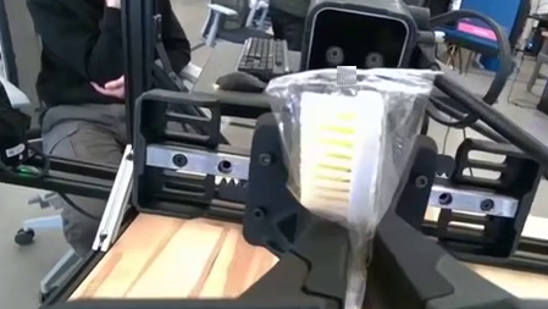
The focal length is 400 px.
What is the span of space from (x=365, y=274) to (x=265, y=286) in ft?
0.120

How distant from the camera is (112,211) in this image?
57.6cm

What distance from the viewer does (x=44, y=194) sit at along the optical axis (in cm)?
135.5

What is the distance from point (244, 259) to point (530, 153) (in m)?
0.456

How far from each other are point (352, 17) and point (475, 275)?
0.131 meters

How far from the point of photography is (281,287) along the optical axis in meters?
0.063

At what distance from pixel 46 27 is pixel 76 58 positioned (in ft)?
0.402

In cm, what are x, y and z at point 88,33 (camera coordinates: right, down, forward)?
(-56.7, -37.3, 128.5)

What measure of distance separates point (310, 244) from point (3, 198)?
7.455ft

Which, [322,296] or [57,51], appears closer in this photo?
[322,296]

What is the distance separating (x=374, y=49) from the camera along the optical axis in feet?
0.579

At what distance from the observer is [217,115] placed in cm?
18.5

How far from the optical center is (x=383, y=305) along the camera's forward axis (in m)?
0.078

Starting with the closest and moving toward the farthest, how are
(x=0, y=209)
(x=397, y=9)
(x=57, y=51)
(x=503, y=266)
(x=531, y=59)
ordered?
1. (x=397, y=9)
2. (x=503, y=266)
3. (x=57, y=51)
4. (x=0, y=209)
5. (x=531, y=59)

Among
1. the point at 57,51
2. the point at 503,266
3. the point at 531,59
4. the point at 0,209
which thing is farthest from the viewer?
the point at 531,59

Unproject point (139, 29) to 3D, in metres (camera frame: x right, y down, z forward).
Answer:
(-0.170, -0.160, 0.527)

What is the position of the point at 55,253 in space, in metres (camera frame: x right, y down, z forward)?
(-0.864, 0.394, 1.684)

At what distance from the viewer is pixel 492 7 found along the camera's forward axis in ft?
2.603

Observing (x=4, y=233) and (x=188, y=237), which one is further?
(x=4, y=233)

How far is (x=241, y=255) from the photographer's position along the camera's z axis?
22.57 inches

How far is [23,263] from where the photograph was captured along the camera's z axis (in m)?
1.628

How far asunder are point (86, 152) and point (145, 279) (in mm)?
812

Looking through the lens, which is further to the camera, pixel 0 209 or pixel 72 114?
pixel 0 209
